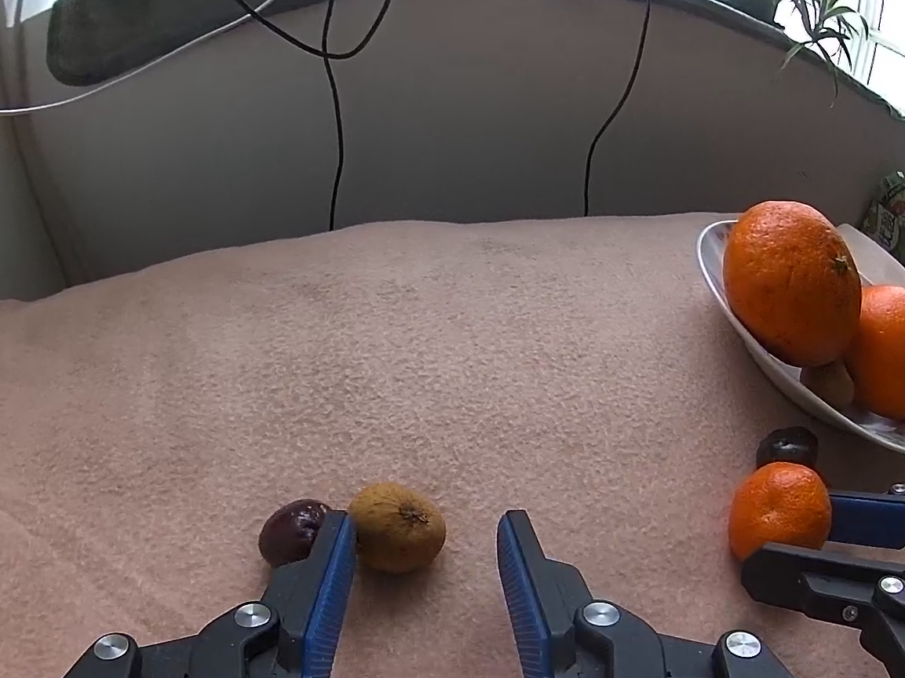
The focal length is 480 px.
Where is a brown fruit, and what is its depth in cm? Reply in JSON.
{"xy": [399, 528], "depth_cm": 12.2}
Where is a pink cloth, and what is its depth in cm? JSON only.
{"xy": [98, 453], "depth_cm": 15.2}
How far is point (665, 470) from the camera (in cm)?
15.6
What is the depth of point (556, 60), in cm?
32.1
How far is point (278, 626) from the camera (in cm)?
7.6
